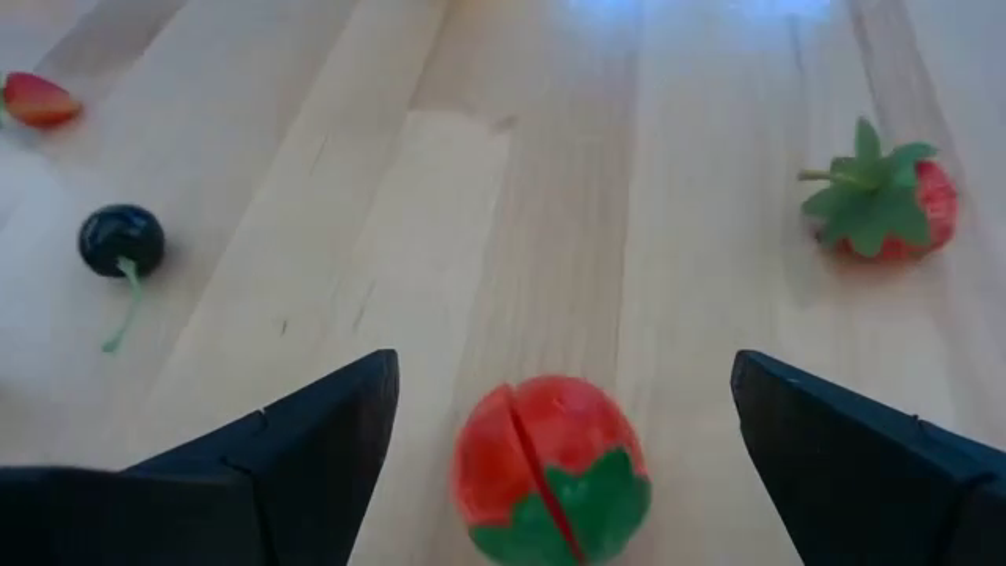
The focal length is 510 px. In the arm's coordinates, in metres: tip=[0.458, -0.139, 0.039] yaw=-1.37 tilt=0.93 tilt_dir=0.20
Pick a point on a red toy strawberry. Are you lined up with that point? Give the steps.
Red toy strawberry: at (549, 483)
Where the gripper would land, going straight down: (552, 390)
Error right in the image: about -0.001 m
Error up in the image: about -0.021 m
Image right, in the arm's axes = (cos(yaw), sin(yaw)) = (cos(-1.37), sin(-1.37)) = (0.199, -0.980)
Image up, in the arm's axes = (-sin(yaw), cos(yaw)) = (0.980, 0.199)
Move = error right * image right + error up * image up = -0.001 * (0.199, -0.980) + (-0.021) * (0.980, 0.199) = (-0.021, -0.003) m
New position = tip + move = (0.458, -0.139) + (-0.021, -0.003) = (0.437, -0.142) m
Length of the move = sqrt((-0.021)^2 + (-0.003)^2) = 0.021 m
Lined up (within 0.02 m)? 0.021 >= 0.02, so no
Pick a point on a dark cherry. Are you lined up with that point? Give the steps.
Dark cherry: at (121, 238)
Where the gripper would land, going straight down: (552, 390)
Error right in the image: about -0.138 m
Error up in the image: about 0.062 m
Image right, in the arm's axes = (cos(yaw), sin(yaw)) = (cos(-1.37), sin(-1.37)) = (0.199, -0.980)
Image up, in the arm's axes = (-sin(yaw), cos(yaw)) = (0.980, 0.199)
Move = error right * image right + error up * image up = -0.138 * (0.199, -0.980) + 0.062 * (0.980, 0.199) = (0.033, 0.148) m
New position = tip + move = (0.458, -0.139) + (0.033, 0.148) = (0.491, 0.009) m
Length of the move = sqrt(0.033^2 + 0.148^2) = 0.152 m
Lined up (within 0.02 m)? 0.152 >= 0.02, so no
